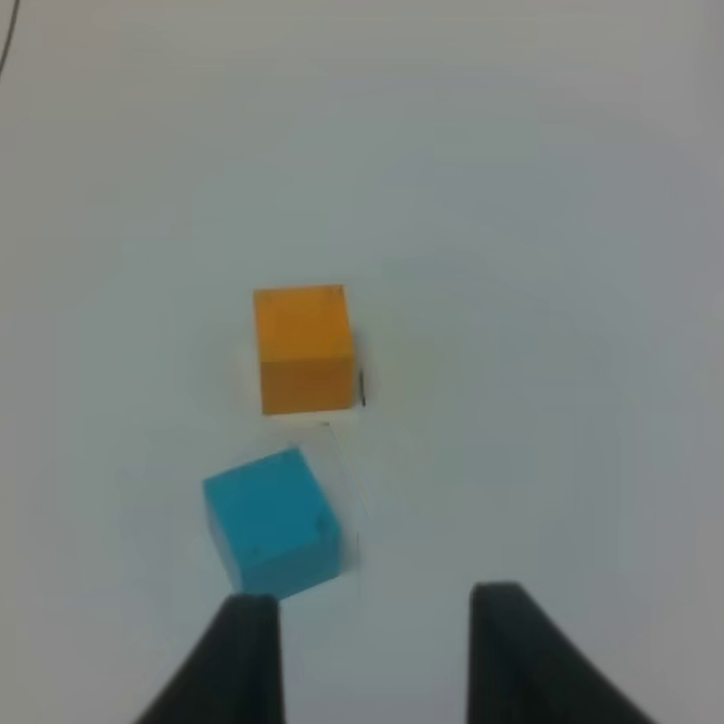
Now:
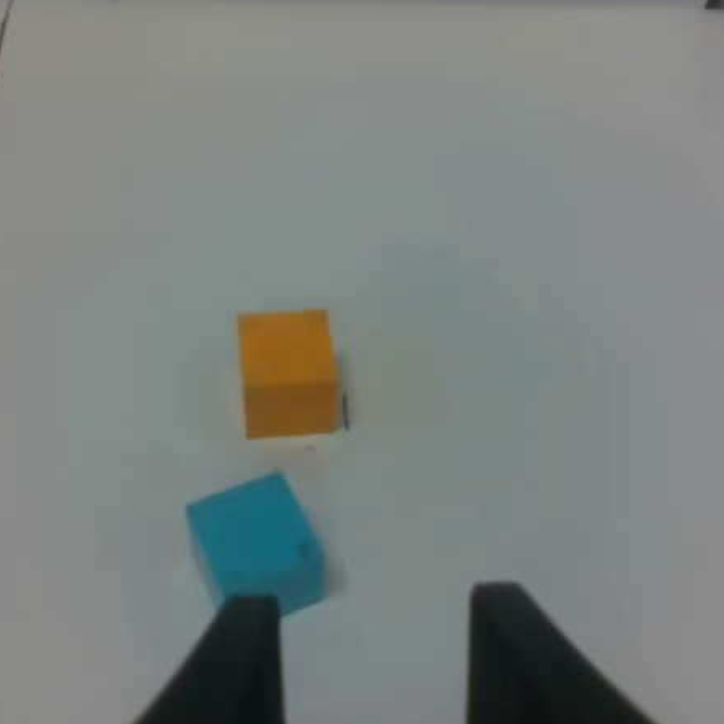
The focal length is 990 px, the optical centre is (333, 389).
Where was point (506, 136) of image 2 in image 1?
[524, 109]
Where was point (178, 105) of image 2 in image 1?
[193, 79]
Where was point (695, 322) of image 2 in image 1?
[716, 297]
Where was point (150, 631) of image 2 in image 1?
[168, 606]
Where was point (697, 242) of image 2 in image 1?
[718, 216]
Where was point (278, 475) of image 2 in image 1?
[294, 451]
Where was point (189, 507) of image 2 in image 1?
[207, 483]
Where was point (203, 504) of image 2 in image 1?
[219, 480]
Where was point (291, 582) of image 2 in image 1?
[307, 557]
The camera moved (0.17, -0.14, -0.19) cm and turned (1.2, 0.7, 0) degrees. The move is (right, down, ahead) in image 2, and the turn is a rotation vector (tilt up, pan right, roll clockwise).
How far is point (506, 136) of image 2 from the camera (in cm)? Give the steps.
In image 1: (524, 109)
Lens distortion: small
With the camera's turn undone = (524, 109) rotated by (-1.2, -0.7, 0) degrees = (510, 132)
Parallax in x = 510 − 506 = 4 px, too small to triangulate
Depth ≈ 59.6 cm
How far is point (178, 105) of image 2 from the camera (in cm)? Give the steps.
In image 1: (193, 79)
Lens distortion: small
With the camera's turn undone = (193, 79) rotated by (-1.2, -0.7, 0) degrees = (182, 101)
Parallax in x = 182 − 178 = 4 px, too small to triangulate
Depth ≈ 59.7 cm
